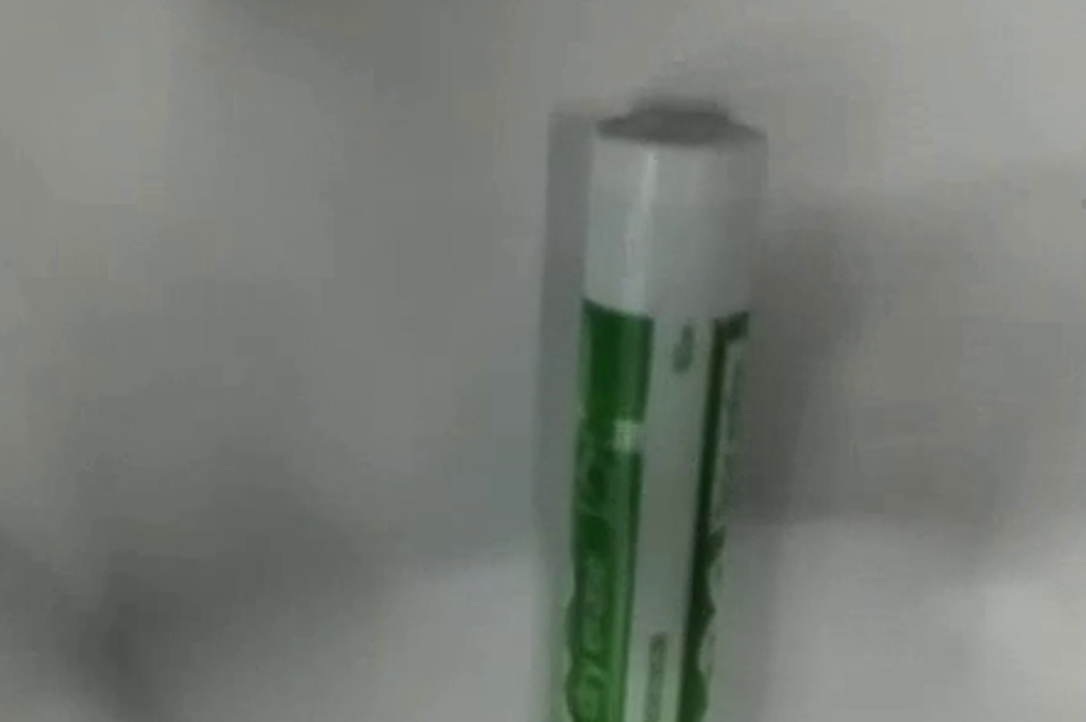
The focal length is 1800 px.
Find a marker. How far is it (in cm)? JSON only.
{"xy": [669, 153], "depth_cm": 18.2}
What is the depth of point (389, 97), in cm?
19.3
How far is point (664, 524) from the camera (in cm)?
19.9
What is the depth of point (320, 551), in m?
0.215
